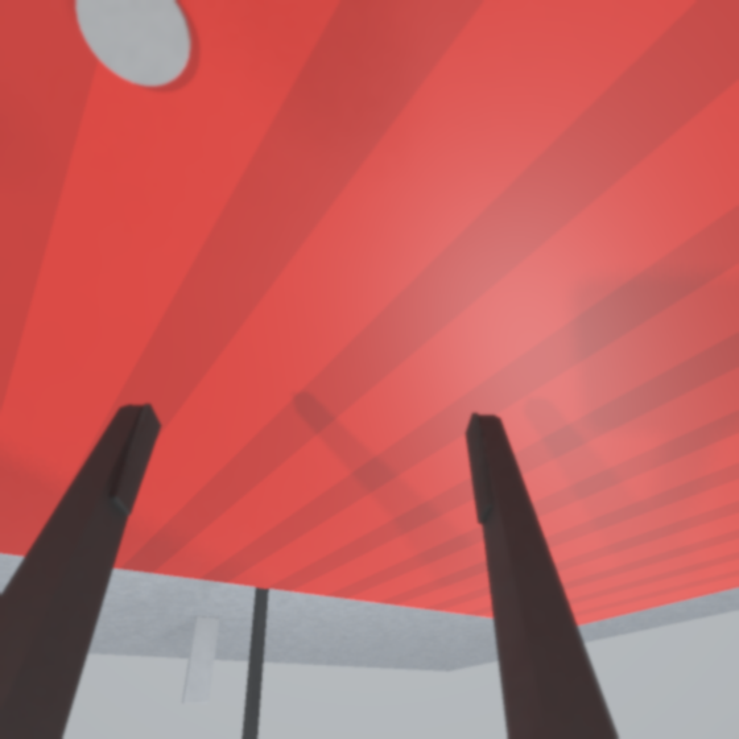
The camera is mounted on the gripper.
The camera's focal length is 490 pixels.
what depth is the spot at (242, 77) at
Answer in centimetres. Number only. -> 9.4
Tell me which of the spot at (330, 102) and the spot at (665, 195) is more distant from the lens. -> spot at (665, 195)
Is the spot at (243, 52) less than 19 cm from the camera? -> Yes
